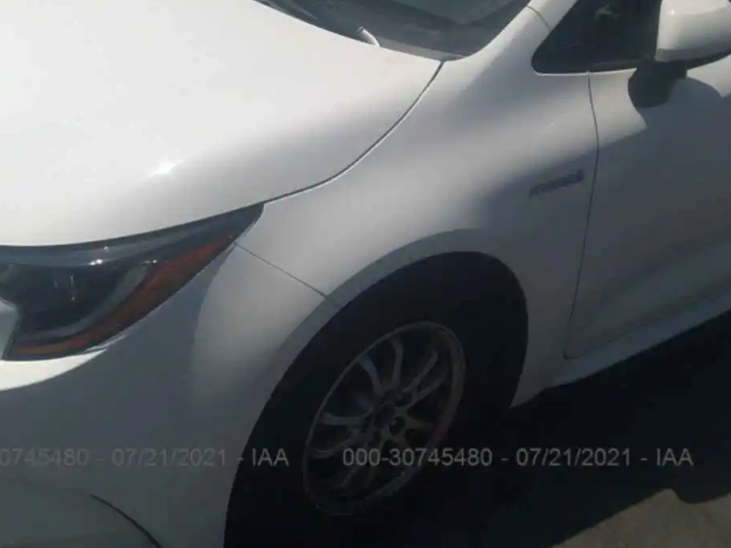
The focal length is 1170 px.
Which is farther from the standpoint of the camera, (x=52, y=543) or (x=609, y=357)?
(x=609, y=357)

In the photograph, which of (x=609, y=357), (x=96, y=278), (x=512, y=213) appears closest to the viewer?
(x=96, y=278)

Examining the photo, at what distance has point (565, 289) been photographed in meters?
2.90

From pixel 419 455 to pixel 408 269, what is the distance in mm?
621

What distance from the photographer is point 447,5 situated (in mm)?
2805

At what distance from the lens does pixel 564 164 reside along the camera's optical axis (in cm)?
273

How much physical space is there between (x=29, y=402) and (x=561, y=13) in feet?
4.92

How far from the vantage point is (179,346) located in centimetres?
222

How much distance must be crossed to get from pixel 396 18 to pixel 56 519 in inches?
53.4

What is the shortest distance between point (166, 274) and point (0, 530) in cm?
60

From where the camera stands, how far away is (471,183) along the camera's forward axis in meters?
2.55

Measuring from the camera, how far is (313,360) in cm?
240

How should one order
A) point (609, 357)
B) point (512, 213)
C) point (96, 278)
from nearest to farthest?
point (96, 278) → point (512, 213) → point (609, 357)

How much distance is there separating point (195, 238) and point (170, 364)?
240 millimetres

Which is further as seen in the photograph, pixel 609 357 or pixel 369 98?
pixel 609 357

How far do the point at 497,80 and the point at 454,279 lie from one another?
1.51 feet

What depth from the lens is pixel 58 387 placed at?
7.07 ft

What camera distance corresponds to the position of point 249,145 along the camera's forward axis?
2327mm

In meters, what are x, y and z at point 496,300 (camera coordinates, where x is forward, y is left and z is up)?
(2.77, -0.31, -0.06)

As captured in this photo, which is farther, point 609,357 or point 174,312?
point 609,357

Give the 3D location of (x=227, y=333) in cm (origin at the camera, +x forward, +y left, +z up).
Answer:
(224, 26, -11)

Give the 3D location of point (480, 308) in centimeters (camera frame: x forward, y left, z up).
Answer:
(276, -27, -8)

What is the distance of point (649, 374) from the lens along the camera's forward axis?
375 centimetres
